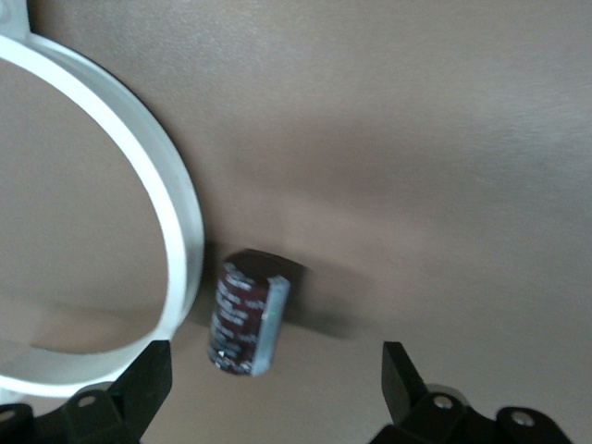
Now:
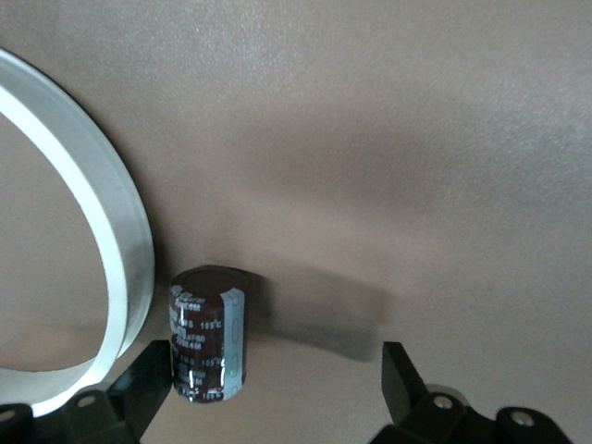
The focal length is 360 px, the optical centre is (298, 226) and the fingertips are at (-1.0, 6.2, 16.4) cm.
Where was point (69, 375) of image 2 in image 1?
[119, 355]
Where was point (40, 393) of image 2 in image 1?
[92, 372]
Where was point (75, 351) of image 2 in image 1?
[123, 335]
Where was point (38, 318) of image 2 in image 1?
[91, 304]
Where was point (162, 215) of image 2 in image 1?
[211, 205]
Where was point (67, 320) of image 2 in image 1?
[117, 305]
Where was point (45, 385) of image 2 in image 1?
[95, 365]
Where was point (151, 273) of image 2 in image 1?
[200, 259]
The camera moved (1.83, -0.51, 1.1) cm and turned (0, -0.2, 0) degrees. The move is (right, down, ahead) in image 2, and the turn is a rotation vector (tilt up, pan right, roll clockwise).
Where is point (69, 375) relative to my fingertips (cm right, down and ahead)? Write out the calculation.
In image 1: (119, 355)
Lens distortion: small
Corrected for the turn = (119, 355) rotated by (0, 0.2, 0) degrees = (121, 355)
Disparity in x = 121 - 69 = 52 px
Pixels from centre = 121 - 298 = -177 px
Depth = (focal length * move right - pixels from centre * move ahead) / disparity = (360 * 1.83 - (-177) * 1.1) / 52 = (658.8 - (-194.7)) / 52 = 853.5 / 52 = 16.4 cm
Right of the camera: about -10.6 cm
Down from the camera: about 6.9 cm
From the fingertips = (right, down, depth) - fingertips = (-10.6, 6.9, 16.4) - (-1.0, 6.2, 16.4) = (-9.6, 0.7, 0.0) cm
Between the fingers? no
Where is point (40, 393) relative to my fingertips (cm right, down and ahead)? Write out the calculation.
In image 1: (92, 372)
Lens distortion: small
Corrected for the turn = (92, 372) rotated by (0, 0.2, 0) degrees = (94, 372)
Disparity in x = 94 - 40 = 54 px
Pixels from centre = 94 - 298 = -204 px
Depth = (focal length * move right - pixels from centre * move ahead) / disparity = (360 * 1.83 - (-204) * 1.1) / 54 = (658.8 - (-224.4)) / 54 = 883.2 / 54 = 16.4 cm
Right of the camera: about -11.9 cm
Down from the camera: about 7.7 cm
From the fingertips = (right, down, depth) - fingertips = (-11.9, 7.7, 16.4) - (-1.0, 6.2, 16.4) = (-10.9, 1.5, 0.0) cm
Between the fingers? no
